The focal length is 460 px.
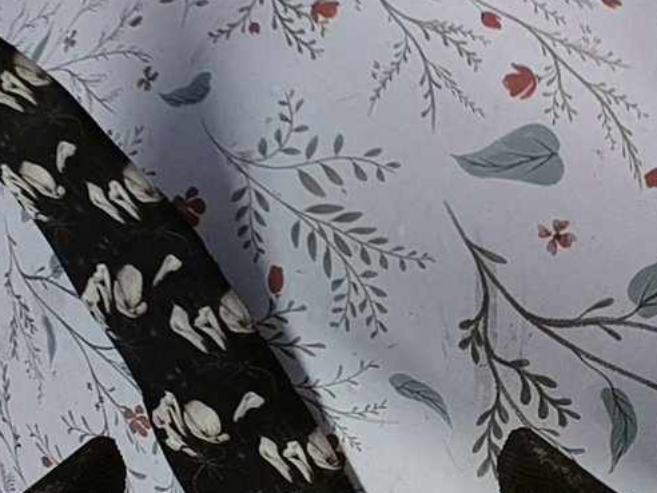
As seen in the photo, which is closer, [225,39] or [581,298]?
[581,298]

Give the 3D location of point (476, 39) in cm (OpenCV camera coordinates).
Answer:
(5.0, -6.8, 13.5)

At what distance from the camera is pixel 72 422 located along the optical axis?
19.4 centimetres

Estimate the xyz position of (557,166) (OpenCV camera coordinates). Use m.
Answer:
(0.069, -0.024, 0.125)

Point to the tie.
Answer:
(144,298)

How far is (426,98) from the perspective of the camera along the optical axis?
14.1 cm

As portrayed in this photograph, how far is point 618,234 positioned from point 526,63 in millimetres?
61

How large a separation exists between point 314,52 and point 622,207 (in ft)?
0.386

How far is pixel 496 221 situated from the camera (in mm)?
131

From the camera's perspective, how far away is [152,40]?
0.616ft

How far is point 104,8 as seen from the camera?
205 mm

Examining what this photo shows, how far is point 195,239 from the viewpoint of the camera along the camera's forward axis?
0.154 meters

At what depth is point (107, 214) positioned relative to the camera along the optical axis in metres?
0.141

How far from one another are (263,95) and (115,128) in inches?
3.18

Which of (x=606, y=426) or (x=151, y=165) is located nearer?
(x=606, y=426)

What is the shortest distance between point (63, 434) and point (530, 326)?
0.224 m

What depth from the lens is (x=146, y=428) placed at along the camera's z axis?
0.175 meters

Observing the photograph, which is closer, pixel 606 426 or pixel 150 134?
pixel 606 426
